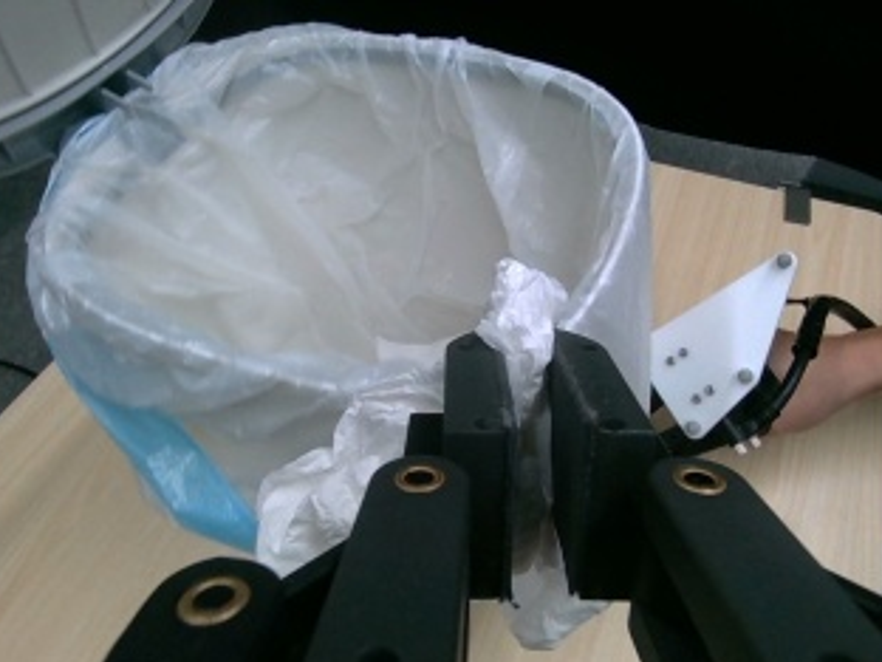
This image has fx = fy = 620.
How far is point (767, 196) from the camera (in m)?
0.554
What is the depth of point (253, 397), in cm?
18.0
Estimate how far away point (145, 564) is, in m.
0.385
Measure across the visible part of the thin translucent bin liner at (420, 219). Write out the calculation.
Actual size ≈ 22.6 cm
Edges: (57, 363), (638, 133)
Size in the image = √((638 − 57)² + (363 − 133)²) = 625 px
